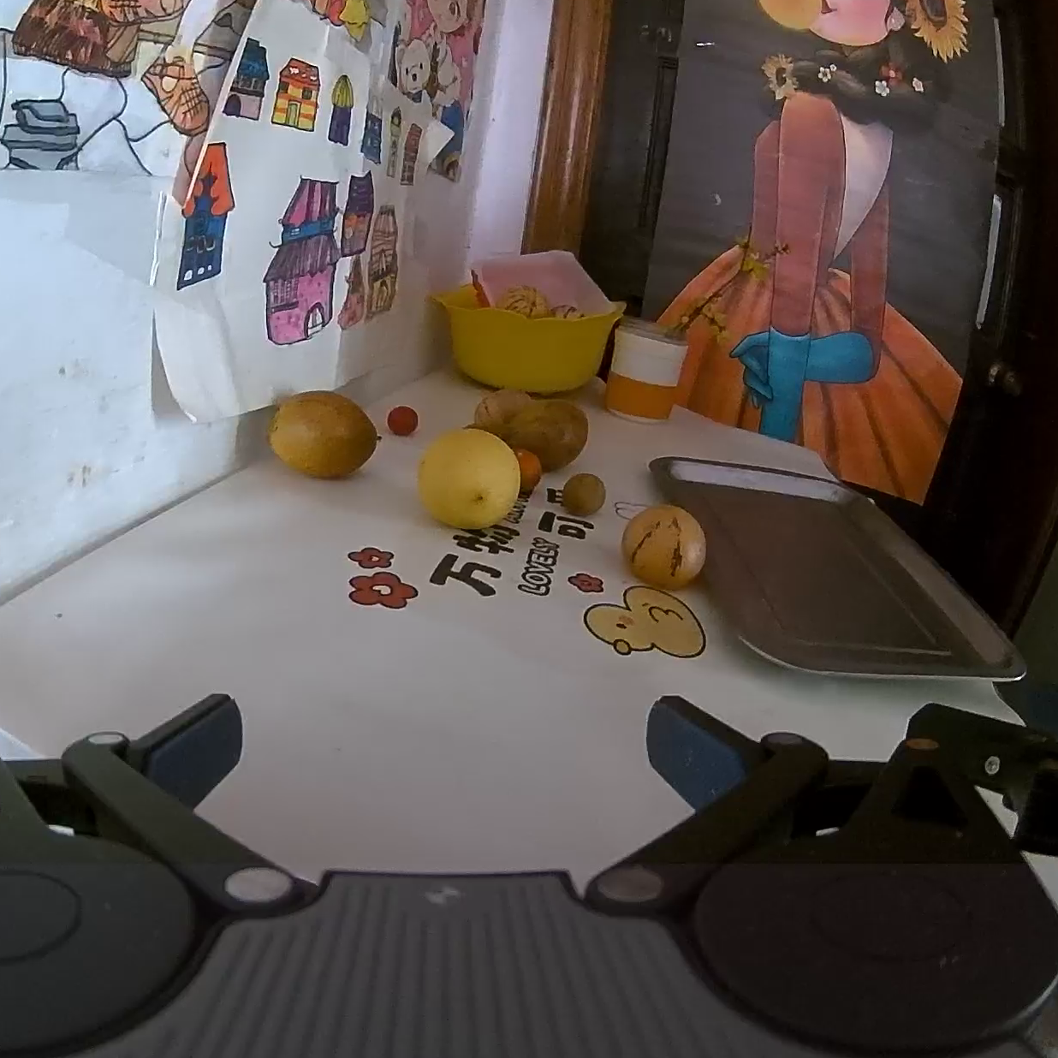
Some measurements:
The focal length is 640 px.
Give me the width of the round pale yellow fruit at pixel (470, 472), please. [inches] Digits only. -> 2.2
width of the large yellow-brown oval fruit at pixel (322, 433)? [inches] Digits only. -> 2.5
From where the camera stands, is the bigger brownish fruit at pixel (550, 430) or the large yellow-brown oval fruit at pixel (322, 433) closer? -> large yellow-brown oval fruit
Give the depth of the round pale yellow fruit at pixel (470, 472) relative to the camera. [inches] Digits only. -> 13.0
